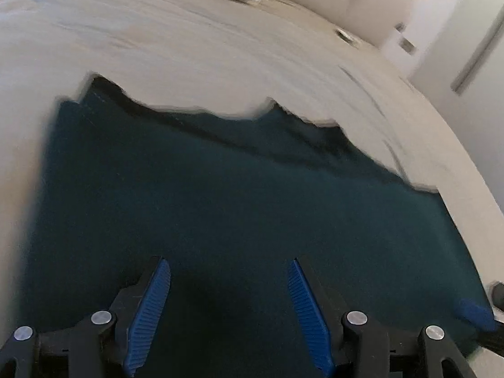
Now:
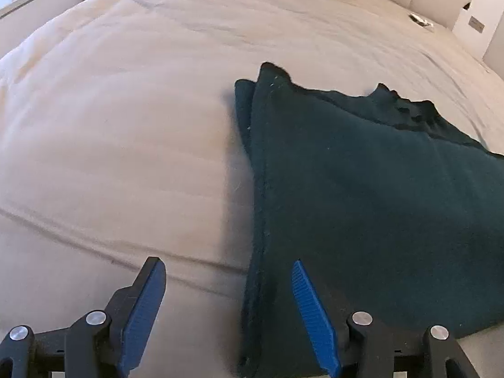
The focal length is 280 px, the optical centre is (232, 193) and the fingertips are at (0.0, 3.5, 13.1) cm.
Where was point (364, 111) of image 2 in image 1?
[238, 136]
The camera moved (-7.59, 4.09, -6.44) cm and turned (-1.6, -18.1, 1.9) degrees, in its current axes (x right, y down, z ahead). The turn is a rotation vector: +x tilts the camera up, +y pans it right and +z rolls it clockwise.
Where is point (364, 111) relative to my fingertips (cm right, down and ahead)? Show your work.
In image 1: (238, 136)
Lens distortion: too large to triangulate
Estimated depth: about 27.9 cm
Right of the camera: about 14.9 cm
Down from the camera: about -9.3 cm
Offset = (right, down, depth) - fingertips = (14.9, -9.3, 27.9) - (0.0, 3.5, 13.1) = (14.9, -12.8, 14.8) cm
Between the fingers? no
